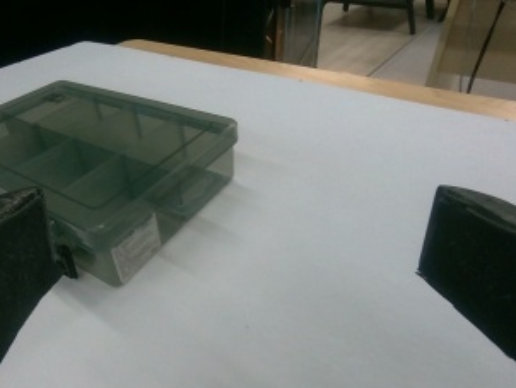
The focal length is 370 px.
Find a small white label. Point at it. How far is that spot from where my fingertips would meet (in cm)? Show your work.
Where the fingertips would meet: at (238, 226), depth ≈ 11.2 cm
Small white label: at (139, 246), depth ≈ 21.1 cm
Forward = object depth - fingertip depth = 21.1 - 11.2 = 9.9 cm
Right of the fingertips ≈ -4.9 cm
Down from the fingertips ≈ 1.7 cm
Total distance = √(forward² + right² + down²) = √(9.9² + (-4.9)² + 1.7²) = 11.2 cm
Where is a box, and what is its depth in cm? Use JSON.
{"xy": [125, 156], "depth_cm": 24.1}
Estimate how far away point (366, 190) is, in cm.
26.4
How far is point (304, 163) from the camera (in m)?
0.297
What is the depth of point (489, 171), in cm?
27.1
